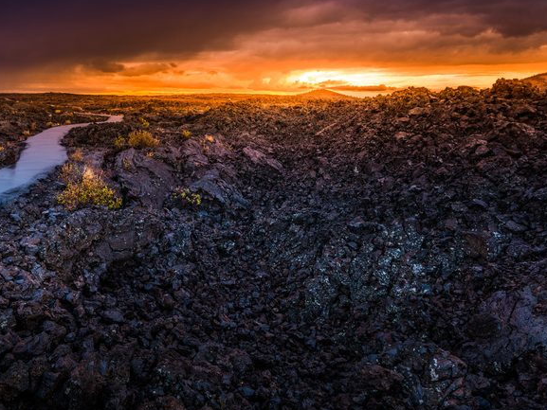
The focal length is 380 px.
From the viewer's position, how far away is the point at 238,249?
922 centimetres

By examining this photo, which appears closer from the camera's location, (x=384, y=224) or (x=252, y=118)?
(x=384, y=224)

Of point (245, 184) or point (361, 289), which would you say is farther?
point (245, 184)

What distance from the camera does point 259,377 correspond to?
5.05 m

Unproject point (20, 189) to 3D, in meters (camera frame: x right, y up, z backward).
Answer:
(-7.78, 0.44, -10.44)

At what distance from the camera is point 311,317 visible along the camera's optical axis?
6.99m

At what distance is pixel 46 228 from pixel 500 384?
769 centimetres

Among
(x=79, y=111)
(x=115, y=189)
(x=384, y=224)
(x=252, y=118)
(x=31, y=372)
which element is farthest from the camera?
(x=79, y=111)

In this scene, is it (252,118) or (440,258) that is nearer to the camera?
(440,258)

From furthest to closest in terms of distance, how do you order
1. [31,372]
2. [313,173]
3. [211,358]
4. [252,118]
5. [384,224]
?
1. [252,118]
2. [313,173]
3. [384,224]
4. [211,358]
5. [31,372]

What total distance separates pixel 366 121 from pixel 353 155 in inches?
143

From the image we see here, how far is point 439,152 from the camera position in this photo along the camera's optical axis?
11282 millimetres

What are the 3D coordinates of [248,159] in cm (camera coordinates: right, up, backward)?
(-110, 185, -1526)

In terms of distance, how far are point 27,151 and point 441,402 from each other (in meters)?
19.9

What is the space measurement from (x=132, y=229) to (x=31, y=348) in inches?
168

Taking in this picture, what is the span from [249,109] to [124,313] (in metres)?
30.9

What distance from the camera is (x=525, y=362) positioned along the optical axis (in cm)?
550

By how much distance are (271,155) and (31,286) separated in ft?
39.8

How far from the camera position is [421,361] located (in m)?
5.43

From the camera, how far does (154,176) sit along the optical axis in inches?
480

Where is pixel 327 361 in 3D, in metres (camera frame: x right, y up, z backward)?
(0.68, -2.19, -5.84)

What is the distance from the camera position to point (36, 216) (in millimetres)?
8241

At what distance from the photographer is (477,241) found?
297 inches
